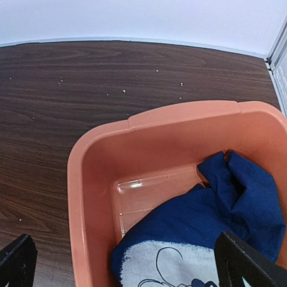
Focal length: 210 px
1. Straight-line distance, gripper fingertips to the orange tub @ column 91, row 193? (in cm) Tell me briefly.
The distance from the fingertips to the orange tub @ column 91, row 193 is 13.9 cm.
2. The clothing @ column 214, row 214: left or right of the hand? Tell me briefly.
For alignment with the clothing @ column 214, row 214, the direction of travel is right.
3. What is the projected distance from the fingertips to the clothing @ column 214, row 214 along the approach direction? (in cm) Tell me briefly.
The approach-axis offset between the TCP and the clothing @ column 214, row 214 is 11.9 cm.
